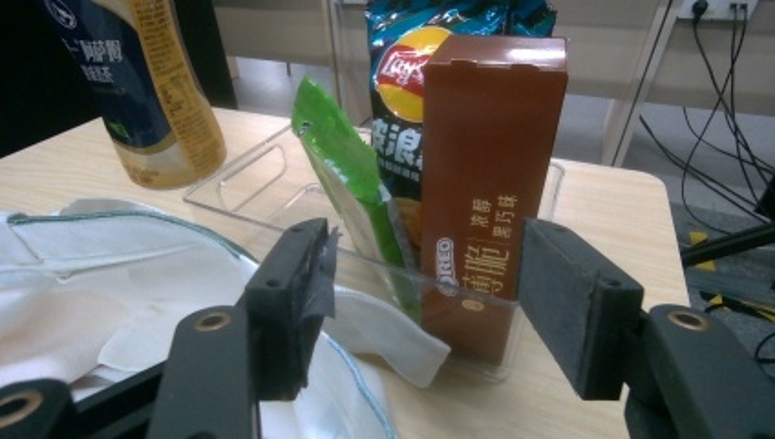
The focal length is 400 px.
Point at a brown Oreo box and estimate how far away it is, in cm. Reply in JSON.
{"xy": [496, 77], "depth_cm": 14.6}
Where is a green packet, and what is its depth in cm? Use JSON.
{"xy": [342, 158], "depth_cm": 20.6}
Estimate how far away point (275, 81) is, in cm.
256.8
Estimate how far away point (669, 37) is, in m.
1.220
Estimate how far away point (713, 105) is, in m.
1.266
